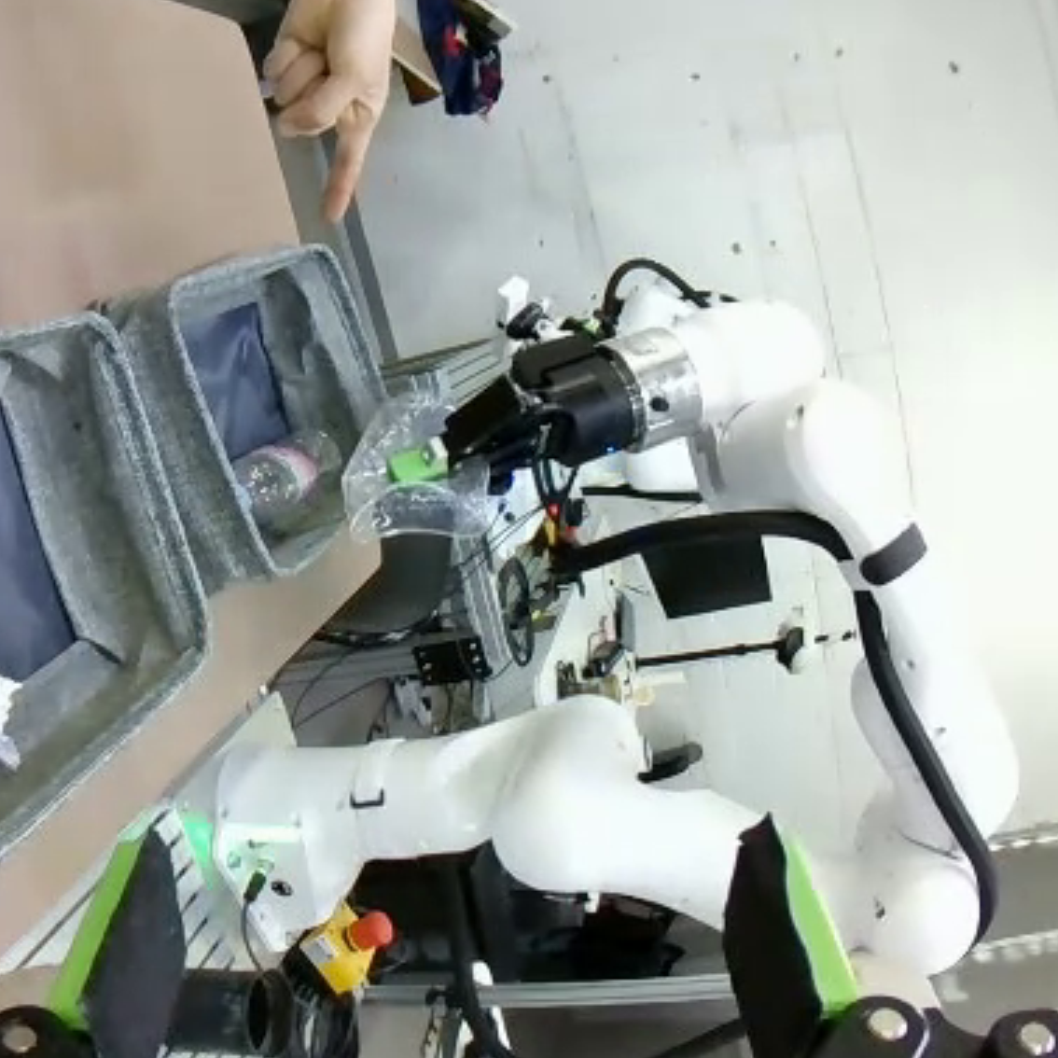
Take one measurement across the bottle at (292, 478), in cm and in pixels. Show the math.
Physical span ≈ 5.7 cm
Edge pixels: (275, 443), (307, 506)
Apparent span = √((307 − 275)² + (506 − 443)²) = 71 px
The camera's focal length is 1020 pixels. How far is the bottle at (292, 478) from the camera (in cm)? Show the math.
Depth = focal length × physical span ÷ apparent span = 1020 × 5.7 ÷ 71 = 81.9 cm
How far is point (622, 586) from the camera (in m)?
2.898
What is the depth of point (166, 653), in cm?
62.0
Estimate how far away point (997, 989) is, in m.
2.884
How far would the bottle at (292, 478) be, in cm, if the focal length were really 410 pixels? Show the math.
Depth = focal length × physical span ÷ apparent span = 410 × 5.7 ÷ 71 = 32.9 cm
